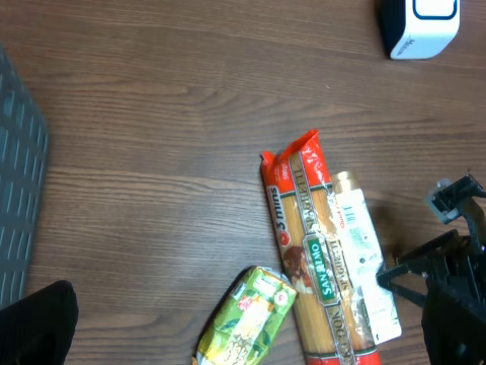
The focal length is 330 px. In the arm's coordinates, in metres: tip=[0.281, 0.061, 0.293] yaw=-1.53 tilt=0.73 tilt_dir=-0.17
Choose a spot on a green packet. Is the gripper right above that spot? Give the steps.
Green packet: pixel (241, 331)
Spot straight below the gripper: (194, 275)
Error right in the image ≈ 0.051 m
Error up in the image ≈ -0.057 m
Image right, in the arm's axes = (cos(yaw), sin(yaw)) = (cos(-1.53), sin(-1.53)) = (0.041, -0.999)
Image up, in the arm's axes = (-sin(yaw), cos(yaw)) = (0.999, 0.041)
Move = error right * image right + error up * image up = 0.051 * (0.041, -0.999) + (-0.057) * (0.999, 0.041) = (-0.055, -0.053) m
Target = tip + move = (0.281, 0.061) + (-0.055, -0.053) = (0.226, 0.008) m
Length of the move = sqrt((-0.055)^2 + (-0.053)^2) = 0.076 m
Lined up (within 0.02 m)? 0.076 >= 0.02, so no
